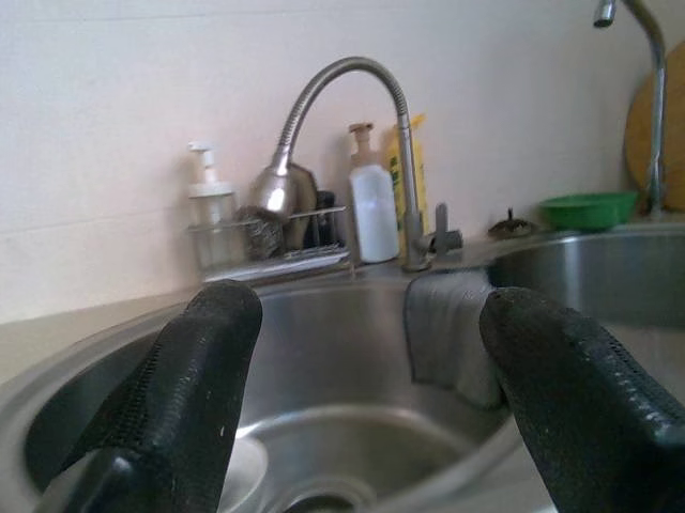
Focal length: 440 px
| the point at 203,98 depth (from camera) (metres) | 0.590 |
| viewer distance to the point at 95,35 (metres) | 0.548 |
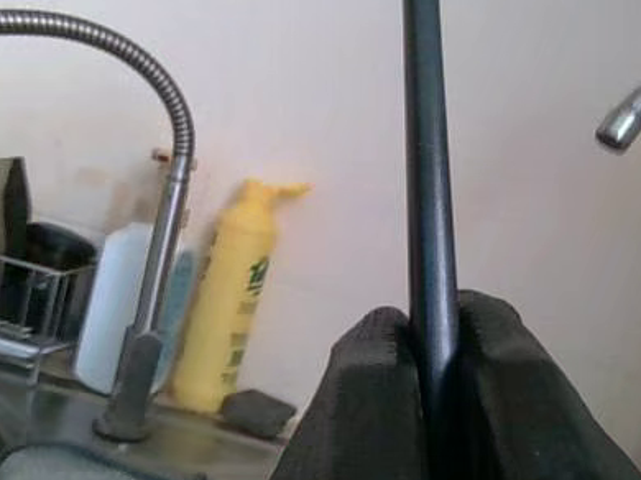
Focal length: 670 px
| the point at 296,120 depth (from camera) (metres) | 0.565 |
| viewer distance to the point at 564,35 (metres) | 0.567 |
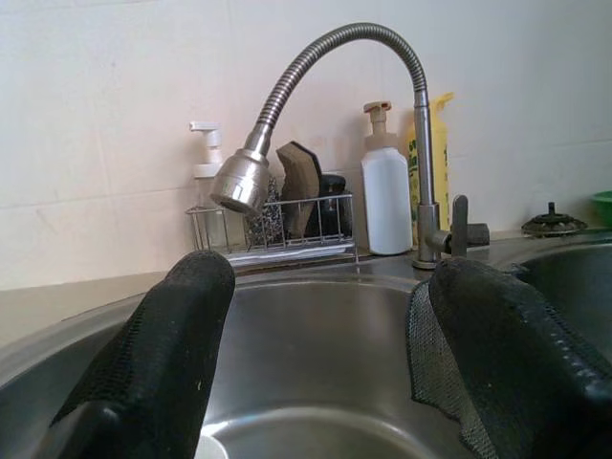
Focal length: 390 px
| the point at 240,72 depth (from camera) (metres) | 0.525 |
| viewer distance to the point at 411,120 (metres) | 0.542 |
